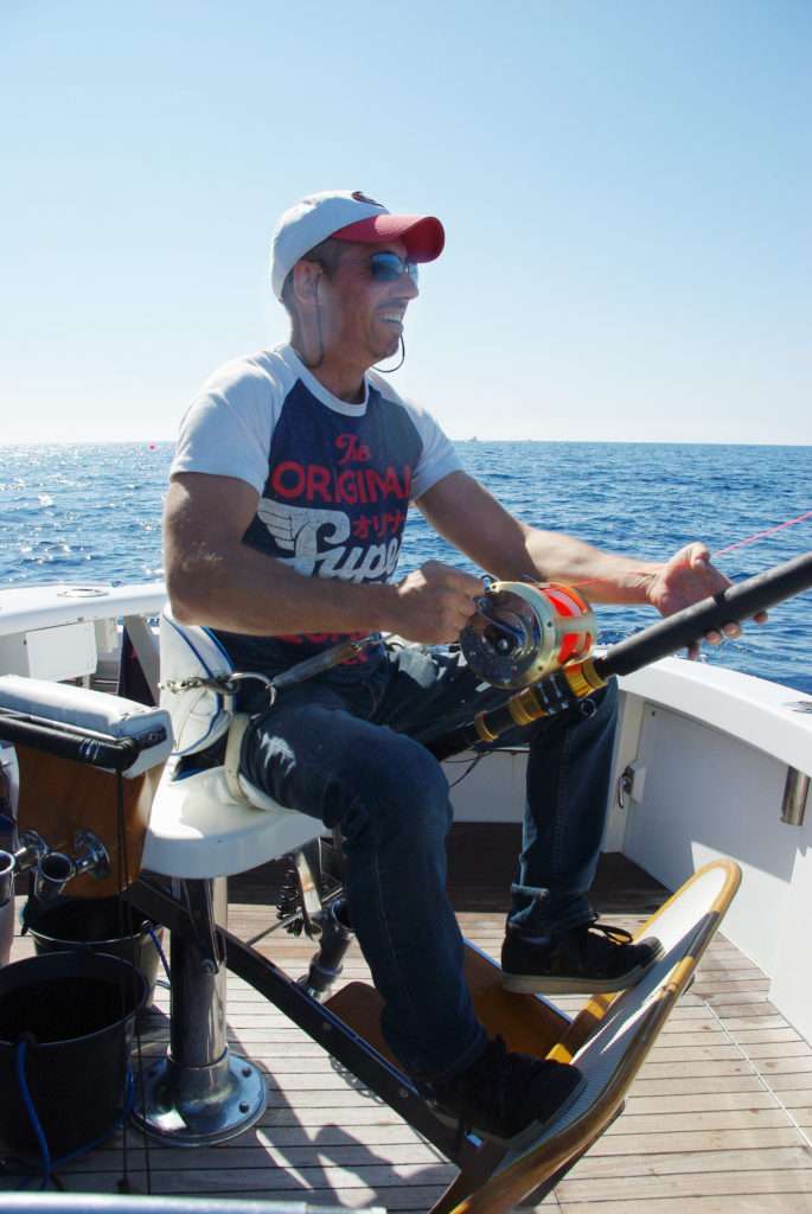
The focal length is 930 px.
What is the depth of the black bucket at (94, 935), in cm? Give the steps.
Opposite edges: (32, 922), (156, 979)
Actual size ≈ 33.0 cm
Size in the image = √((156 - 32)² + (979 - 922)²) = 136 px
Distance = focal length × actual size / size in the image = 930 × 33.0 / 136 = 225.7 cm
